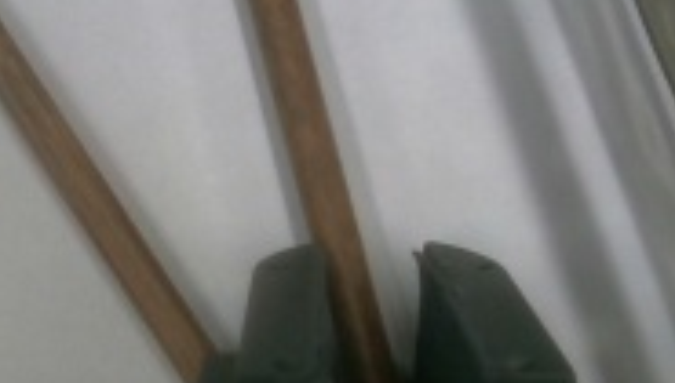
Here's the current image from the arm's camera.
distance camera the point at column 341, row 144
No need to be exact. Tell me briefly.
The depth is 12cm.

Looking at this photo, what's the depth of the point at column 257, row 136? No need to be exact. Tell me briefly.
The camera is 12cm from the point at column 257, row 136.

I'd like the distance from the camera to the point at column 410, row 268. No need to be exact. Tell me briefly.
Looks like 11cm.

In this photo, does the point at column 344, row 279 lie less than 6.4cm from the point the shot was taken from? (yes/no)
no

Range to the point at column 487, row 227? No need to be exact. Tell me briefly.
The point at column 487, row 227 sits about 12cm away.

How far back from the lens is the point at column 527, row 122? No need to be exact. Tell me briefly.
Depth: 12cm.

